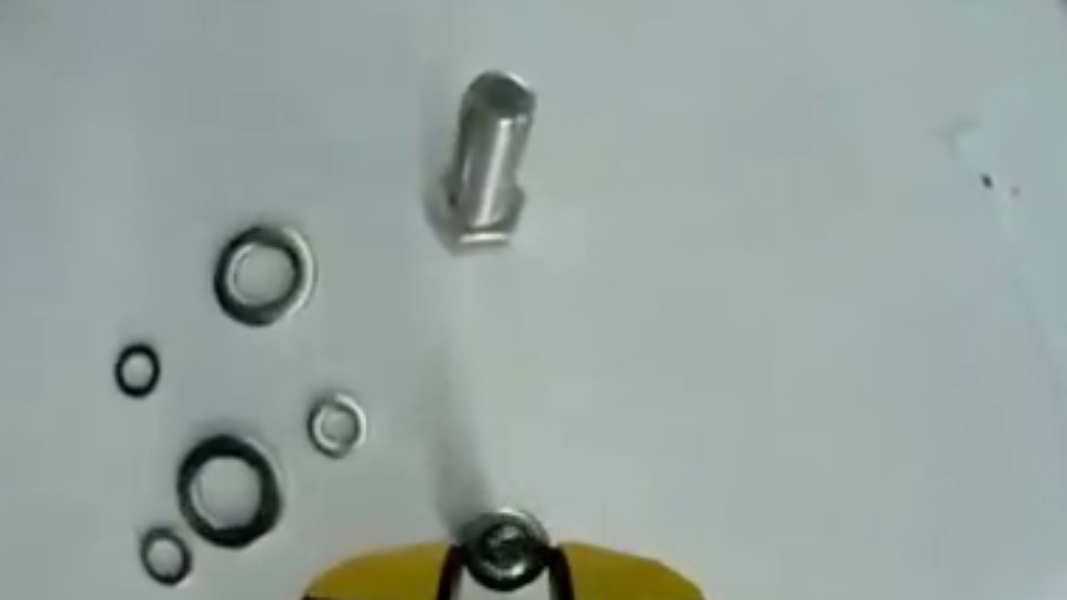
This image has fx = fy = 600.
For a 0.032 m opening, is the large bolt at pixel (491, 153) narrow enough? Format: JSON
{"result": true}

